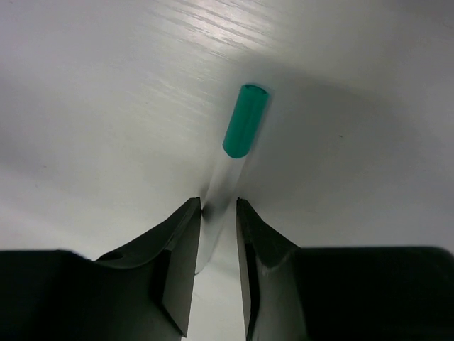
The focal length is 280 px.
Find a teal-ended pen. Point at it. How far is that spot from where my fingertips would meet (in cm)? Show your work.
Where the fingertips would meet: at (217, 205), depth: about 14.9 cm
Teal-ended pen: at (252, 97), depth: about 11.2 cm
Forward = object depth - fingertip depth = 11.2 - 14.9 = -3.7 cm
Right of the fingertips: about 1.6 cm
Down from the fingertips: about -4.8 cm
Straight-line distance = sqrt(forward^2 + right^2 + down^2) = sqrt((-3.7)^2 + 1.6^2 + (-4.8)^2) = 6.3 cm
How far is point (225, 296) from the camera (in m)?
0.194
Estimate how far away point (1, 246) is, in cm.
22.1
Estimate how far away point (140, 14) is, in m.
0.109
